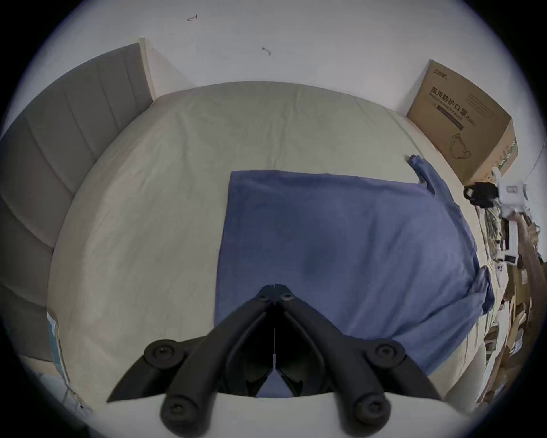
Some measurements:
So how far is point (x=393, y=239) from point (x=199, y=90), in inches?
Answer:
roughly 33.5 inches
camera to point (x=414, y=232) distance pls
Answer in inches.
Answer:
Roughly 8.7 inches.
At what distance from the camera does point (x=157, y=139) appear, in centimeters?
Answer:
It's 30.8 centimeters away.
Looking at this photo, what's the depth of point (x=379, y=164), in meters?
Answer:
The depth is 0.304 meters.
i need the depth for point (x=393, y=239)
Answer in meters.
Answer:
The depth is 0.210 meters.
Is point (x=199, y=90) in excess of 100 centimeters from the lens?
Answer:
no
